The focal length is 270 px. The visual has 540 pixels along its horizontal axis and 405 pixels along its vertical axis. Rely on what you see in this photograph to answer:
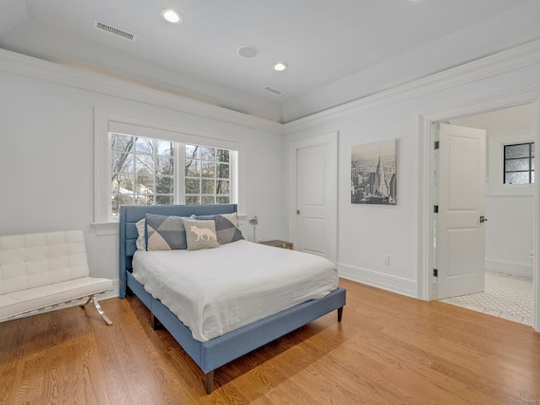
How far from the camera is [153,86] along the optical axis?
340 cm

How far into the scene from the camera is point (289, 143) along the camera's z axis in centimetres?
482

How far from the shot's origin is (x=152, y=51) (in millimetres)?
2959

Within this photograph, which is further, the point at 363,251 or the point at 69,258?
the point at 363,251

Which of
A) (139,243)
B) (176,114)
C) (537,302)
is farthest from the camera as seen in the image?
(176,114)

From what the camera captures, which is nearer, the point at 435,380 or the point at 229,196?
the point at 435,380

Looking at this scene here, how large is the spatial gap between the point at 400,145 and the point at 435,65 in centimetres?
90

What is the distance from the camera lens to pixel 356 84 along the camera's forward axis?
3.57 m

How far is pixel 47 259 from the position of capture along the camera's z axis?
252 cm

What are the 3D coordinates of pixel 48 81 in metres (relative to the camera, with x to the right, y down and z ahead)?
(-2.27, -1.24, 2.74)

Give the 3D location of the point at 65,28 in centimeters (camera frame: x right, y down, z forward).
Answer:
(-198, -168, 259)

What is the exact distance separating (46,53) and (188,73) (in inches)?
56.6

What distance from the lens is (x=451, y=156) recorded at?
3149 millimetres

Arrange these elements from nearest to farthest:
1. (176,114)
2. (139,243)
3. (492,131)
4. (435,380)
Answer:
(435,380)
(139,243)
(176,114)
(492,131)

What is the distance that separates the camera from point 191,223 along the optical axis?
10.2 feet

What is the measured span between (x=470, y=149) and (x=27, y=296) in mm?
4693

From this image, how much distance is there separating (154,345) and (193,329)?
29.3 inches

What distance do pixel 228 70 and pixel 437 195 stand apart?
296 cm

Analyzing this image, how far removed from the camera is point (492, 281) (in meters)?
3.81

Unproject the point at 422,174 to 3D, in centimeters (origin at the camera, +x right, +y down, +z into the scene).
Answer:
(177, -32, 310)

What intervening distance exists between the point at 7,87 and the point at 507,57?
15.4ft

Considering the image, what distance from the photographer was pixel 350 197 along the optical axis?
385 cm

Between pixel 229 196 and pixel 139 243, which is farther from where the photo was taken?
pixel 229 196
